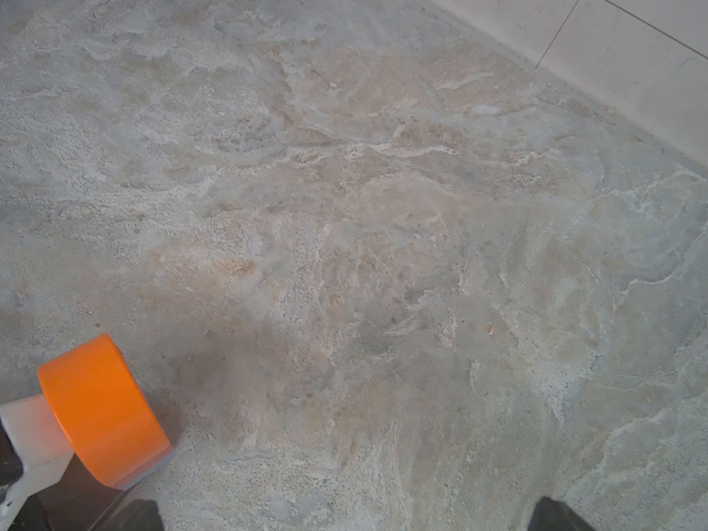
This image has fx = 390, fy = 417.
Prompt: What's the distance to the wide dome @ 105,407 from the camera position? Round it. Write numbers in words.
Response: nineteen centimetres

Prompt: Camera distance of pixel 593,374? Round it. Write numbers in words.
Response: thirty-five centimetres

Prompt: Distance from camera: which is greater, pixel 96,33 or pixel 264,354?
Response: pixel 96,33

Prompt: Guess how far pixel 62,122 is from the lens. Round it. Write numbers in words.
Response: thirty-eight centimetres

